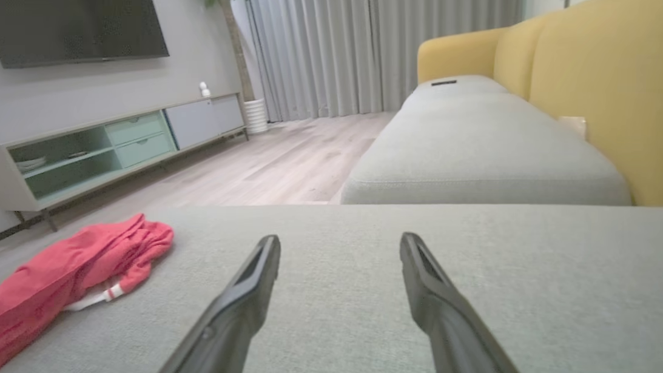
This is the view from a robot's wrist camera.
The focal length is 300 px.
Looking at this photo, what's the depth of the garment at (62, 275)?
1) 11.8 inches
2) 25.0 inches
1
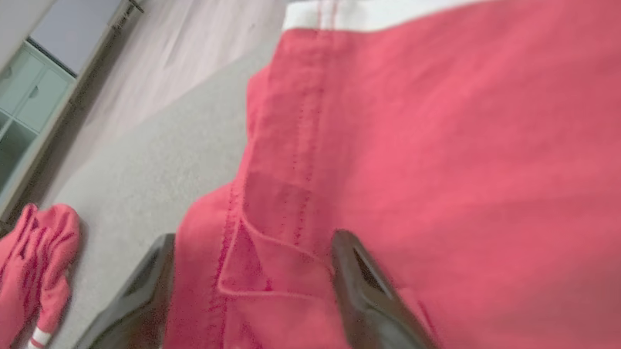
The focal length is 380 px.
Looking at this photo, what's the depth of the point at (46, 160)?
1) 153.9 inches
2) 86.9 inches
2
